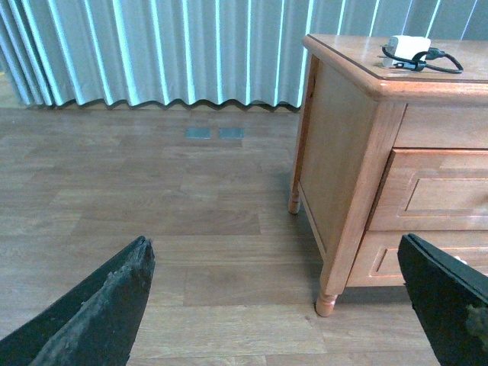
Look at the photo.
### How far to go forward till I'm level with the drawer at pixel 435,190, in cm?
30.3

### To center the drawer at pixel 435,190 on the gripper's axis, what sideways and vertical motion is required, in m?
right 0.272 and down 0.159

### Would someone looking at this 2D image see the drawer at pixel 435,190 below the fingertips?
no

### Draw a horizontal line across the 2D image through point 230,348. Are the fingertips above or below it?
above

